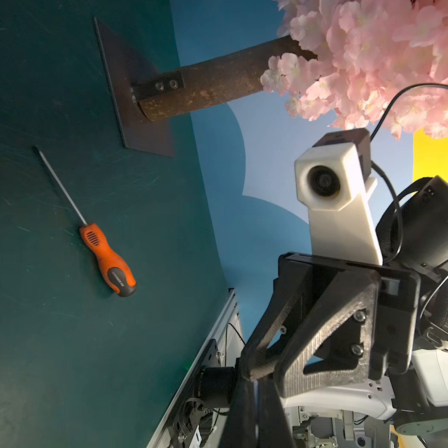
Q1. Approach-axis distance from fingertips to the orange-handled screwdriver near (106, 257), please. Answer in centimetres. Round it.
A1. 16cm

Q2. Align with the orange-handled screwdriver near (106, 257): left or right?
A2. Left

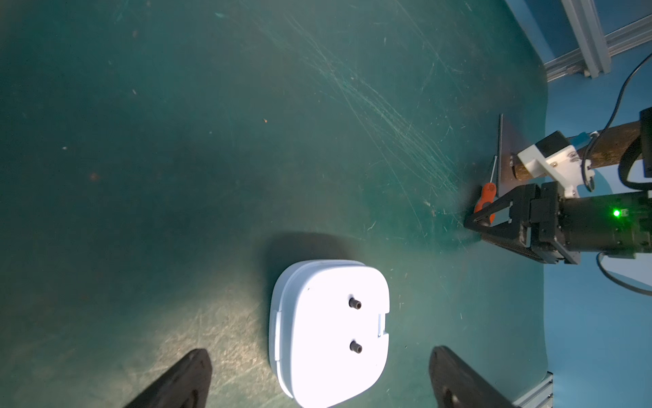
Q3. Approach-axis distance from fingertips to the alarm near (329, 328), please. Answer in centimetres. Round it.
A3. 4cm

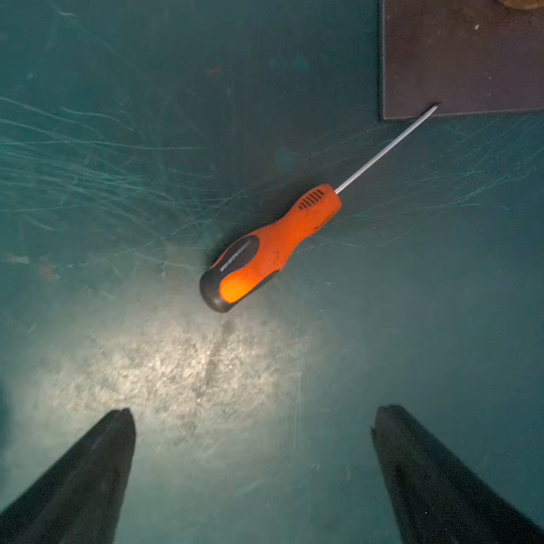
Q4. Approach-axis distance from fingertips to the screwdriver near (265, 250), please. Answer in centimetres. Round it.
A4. 8cm

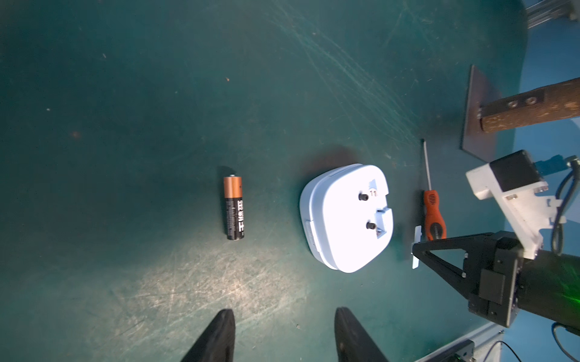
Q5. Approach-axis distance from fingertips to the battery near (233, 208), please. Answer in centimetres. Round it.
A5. 8cm

